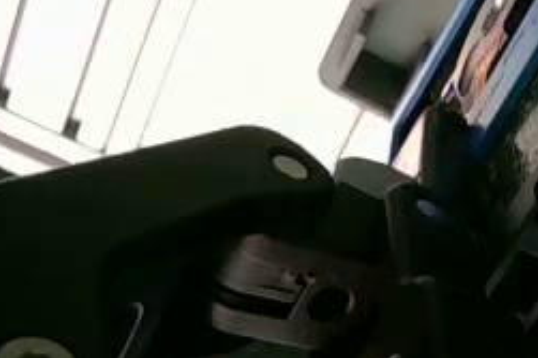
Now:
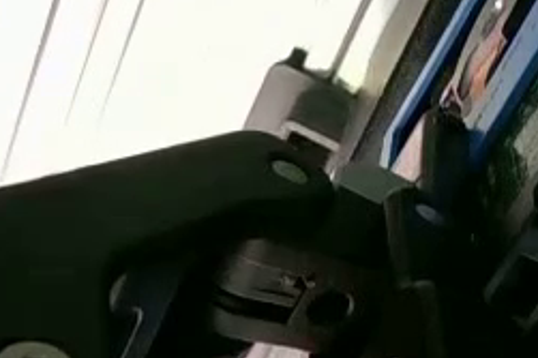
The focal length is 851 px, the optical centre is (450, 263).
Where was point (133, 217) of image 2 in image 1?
on the gripper
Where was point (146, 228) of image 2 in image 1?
on the gripper
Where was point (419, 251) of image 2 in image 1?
on the gripper
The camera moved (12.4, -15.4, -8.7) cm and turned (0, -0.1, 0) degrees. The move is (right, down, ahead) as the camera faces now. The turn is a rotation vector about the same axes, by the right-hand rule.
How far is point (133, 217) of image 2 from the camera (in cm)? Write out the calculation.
Match in image 1: it moves with the camera, so can't triangulate
Depth ≈ 9.0 cm
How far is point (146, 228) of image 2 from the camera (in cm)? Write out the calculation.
Match in image 1: it moves with the camera, so can't triangulate
Depth ≈ 9.0 cm
